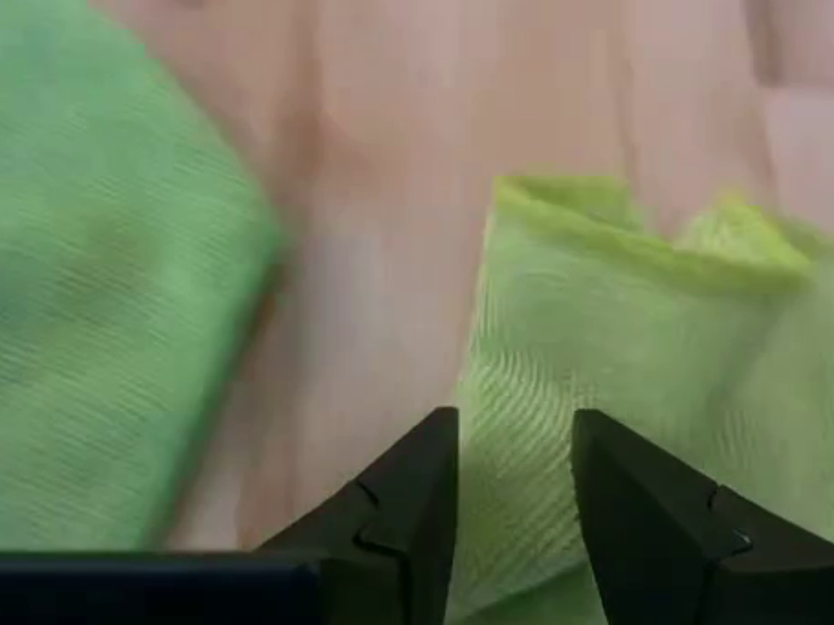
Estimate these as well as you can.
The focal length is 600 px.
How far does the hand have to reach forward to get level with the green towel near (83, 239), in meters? 0.021 meters
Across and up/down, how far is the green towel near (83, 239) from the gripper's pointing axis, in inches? 3.5 inches left, 1.3 inches up
